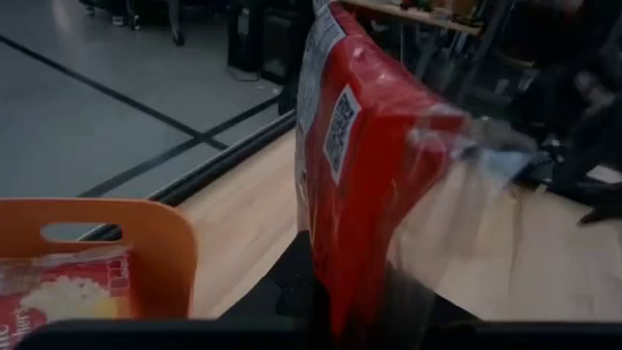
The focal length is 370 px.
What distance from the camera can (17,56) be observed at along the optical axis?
8.640 ft

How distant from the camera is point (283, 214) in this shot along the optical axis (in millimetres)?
452

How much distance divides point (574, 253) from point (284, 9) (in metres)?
2.815

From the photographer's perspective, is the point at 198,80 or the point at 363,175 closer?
the point at 363,175

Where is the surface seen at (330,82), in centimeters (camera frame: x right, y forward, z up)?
(0.5, 8.9, 2.2)

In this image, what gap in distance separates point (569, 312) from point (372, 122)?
46.2cm

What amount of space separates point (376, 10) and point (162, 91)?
1.587 metres

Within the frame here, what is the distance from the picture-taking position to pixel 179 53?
3.185 meters

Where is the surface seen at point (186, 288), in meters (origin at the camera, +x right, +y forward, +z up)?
(-0.094, 0.270, -0.086)

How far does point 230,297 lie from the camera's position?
0.340 meters

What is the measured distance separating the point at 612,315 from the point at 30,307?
55.1 centimetres

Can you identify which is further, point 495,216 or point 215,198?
point 495,216

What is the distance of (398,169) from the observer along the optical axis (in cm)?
5.9

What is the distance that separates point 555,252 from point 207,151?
6.036 ft

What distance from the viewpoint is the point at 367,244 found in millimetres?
65

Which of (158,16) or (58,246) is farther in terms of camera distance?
(158,16)

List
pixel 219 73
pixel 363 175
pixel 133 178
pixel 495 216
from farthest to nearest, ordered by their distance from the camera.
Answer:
pixel 219 73 > pixel 133 178 > pixel 495 216 > pixel 363 175

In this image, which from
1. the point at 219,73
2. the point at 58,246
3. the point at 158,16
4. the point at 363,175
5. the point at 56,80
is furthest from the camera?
the point at 158,16

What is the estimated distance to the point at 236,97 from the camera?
2.672 meters

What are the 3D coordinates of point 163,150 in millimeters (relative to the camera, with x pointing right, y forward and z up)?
(-817, 2003, 137)

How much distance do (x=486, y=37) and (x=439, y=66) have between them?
0.627m

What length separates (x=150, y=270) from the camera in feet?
0.962

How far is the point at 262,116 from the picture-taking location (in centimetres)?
251.2
